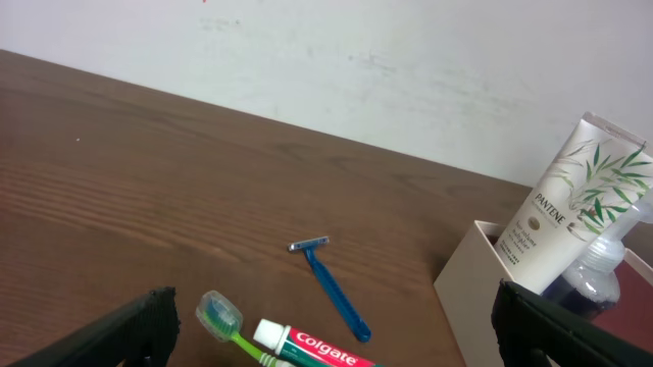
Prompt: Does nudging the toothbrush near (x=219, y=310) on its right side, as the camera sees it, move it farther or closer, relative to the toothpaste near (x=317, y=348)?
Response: farther

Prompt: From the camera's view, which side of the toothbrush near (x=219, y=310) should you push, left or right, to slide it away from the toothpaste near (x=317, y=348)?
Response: right

